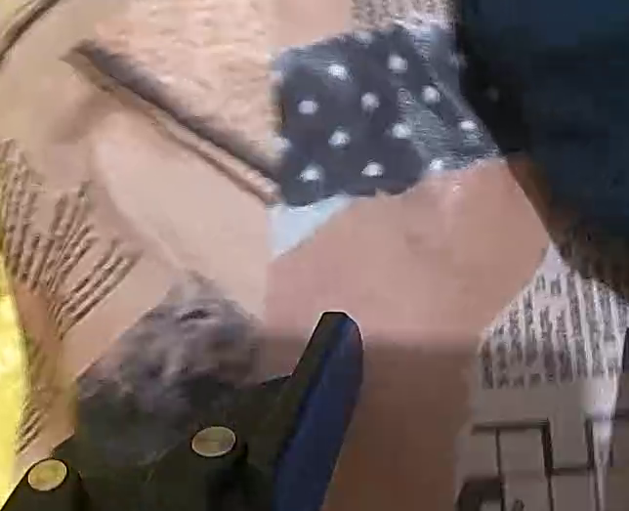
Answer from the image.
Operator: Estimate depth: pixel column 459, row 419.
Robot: 116mm
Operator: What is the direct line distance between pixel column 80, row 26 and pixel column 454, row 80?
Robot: 116mm
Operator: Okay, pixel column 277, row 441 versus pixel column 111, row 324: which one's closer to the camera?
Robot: pixel column 277, row 441
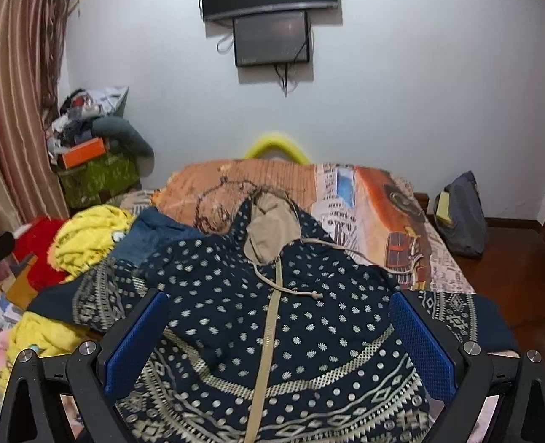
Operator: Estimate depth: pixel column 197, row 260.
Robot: 395mm
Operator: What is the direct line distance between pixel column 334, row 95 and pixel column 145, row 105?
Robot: 1185mm
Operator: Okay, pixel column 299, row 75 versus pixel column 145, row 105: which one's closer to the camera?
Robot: pixel column 299, row 75
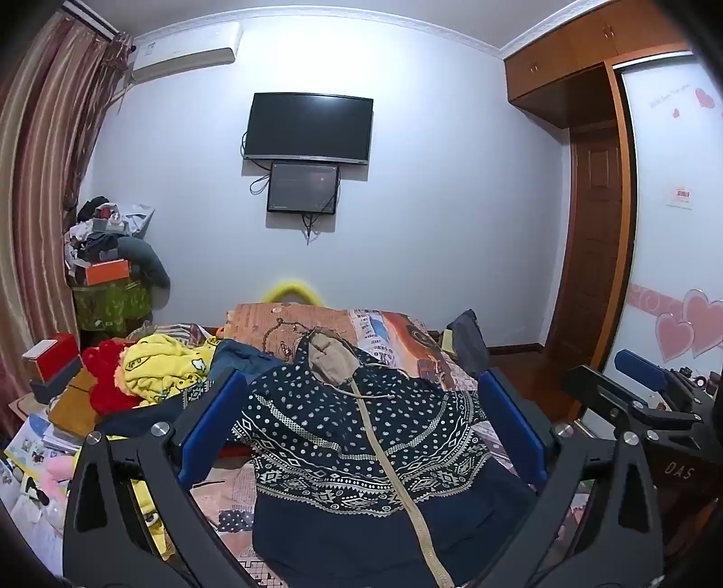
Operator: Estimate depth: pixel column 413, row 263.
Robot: 1720mm
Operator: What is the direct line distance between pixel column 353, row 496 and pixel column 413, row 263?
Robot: 1524mm
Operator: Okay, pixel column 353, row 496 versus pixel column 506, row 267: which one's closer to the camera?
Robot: pixel column 353, row 496
